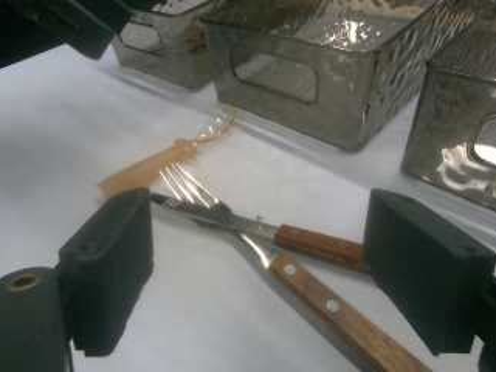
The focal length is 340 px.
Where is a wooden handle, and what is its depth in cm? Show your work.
Pixel: (378, 349)
Edges: (335, 334), (355, 310)
Size in the image = √((355 - 335)² + (334 - 310)²) = 31 px
Actual size ≈ 1.4 cm
Distance from the camera = focal length · actual size / size in the image = 340 · 1.4 / 31 = 15.4 cm
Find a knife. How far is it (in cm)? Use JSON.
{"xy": [329, 248], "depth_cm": 18.3}
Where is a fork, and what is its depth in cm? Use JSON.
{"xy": [349, 326], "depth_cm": 15.0}
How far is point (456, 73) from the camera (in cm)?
16.7
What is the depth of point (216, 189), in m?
0.242
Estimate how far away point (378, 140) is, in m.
0.255
